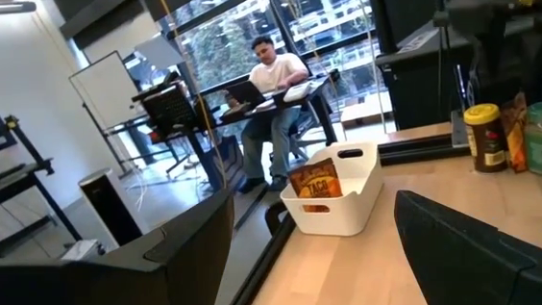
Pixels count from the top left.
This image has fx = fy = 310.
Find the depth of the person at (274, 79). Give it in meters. 2.405 meters
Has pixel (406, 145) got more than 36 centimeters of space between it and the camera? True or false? true
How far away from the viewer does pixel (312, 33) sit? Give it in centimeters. 323.3 centimeters
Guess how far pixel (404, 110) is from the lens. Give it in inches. 43.5 inches
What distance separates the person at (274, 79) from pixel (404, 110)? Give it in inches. 56.6 inches
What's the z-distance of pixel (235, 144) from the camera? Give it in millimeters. 3264 millimeters
